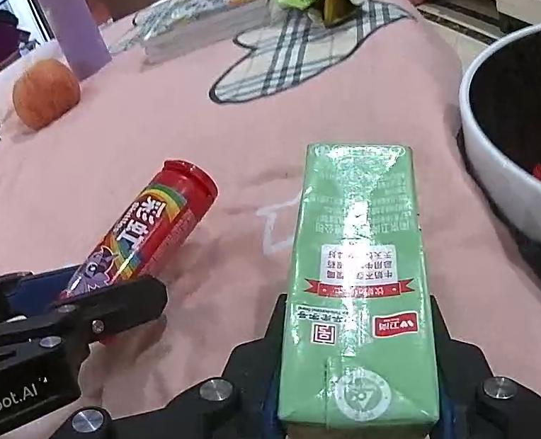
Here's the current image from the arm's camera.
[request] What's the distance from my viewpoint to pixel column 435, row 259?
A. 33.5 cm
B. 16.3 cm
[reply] B
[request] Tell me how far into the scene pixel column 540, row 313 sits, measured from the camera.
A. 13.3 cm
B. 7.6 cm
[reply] A
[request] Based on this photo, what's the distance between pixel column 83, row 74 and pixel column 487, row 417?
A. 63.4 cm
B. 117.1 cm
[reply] A
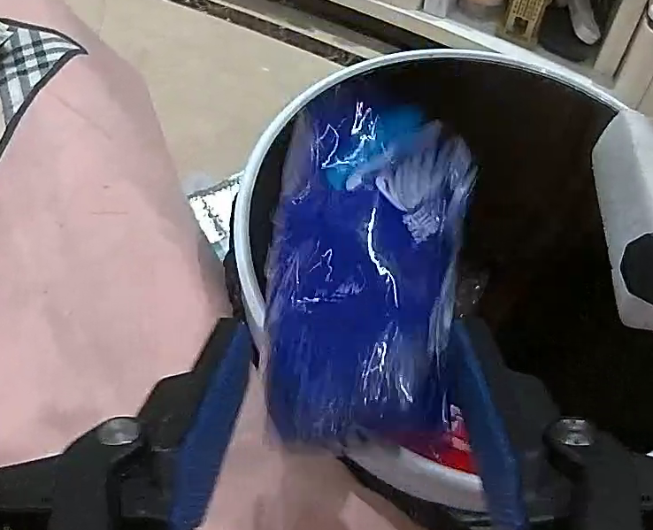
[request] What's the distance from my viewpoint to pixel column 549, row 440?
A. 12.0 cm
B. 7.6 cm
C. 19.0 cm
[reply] B
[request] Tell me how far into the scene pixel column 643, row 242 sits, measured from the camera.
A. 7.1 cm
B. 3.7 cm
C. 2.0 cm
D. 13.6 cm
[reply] D
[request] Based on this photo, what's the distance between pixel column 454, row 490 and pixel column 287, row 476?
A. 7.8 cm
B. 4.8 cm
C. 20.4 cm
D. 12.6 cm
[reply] B
